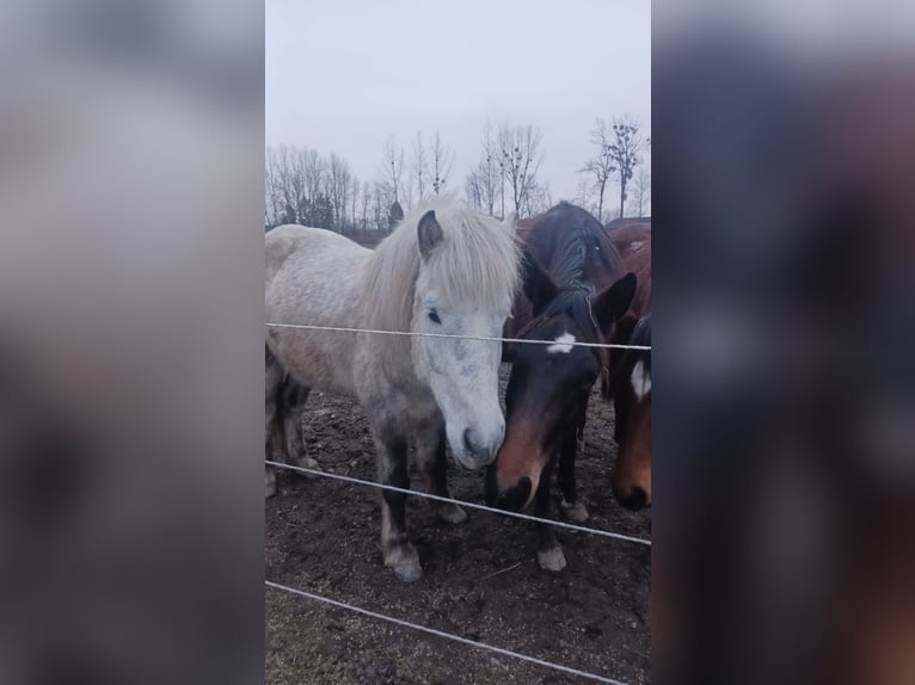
Which is at a greater distance from the camera, the gray dappled horse at pixel column 398, row 370 or the dark brown horse at pixel column 558, row 368?
the gray dappled horse
